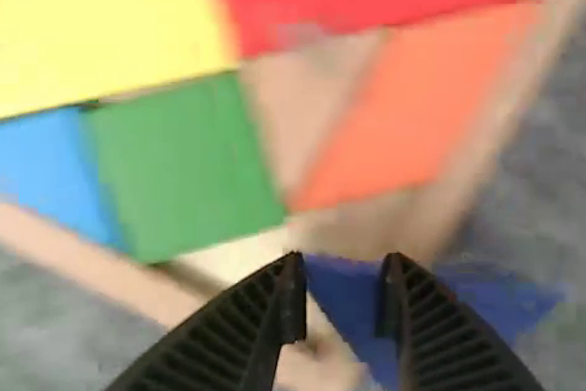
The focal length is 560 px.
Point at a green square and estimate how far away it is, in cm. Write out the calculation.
Pixel: (186, 177)
Endpoints: (161, 92), (208, 244)
Span in pixels = sqrt((208 - 161)^2 + (244 - 92)^2) = 159 px
True span ≈ 3.5 cm
Distance from the camera = focal length * true span / span in pixels = 560 * 3.5 / 159 = 12.3 cm
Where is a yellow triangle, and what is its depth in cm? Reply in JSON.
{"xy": [103, 3], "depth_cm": 11.8}
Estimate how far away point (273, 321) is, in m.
0.108
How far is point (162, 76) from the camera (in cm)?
12.1
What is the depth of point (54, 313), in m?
0.136
